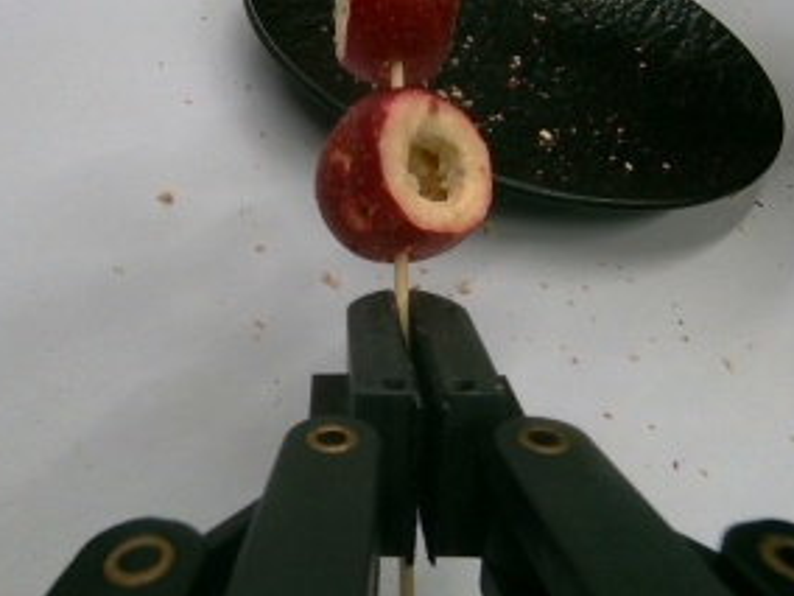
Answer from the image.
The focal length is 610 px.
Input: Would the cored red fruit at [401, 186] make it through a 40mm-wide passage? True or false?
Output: true
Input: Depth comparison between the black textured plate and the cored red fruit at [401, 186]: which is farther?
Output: The black textured plate, by depth.
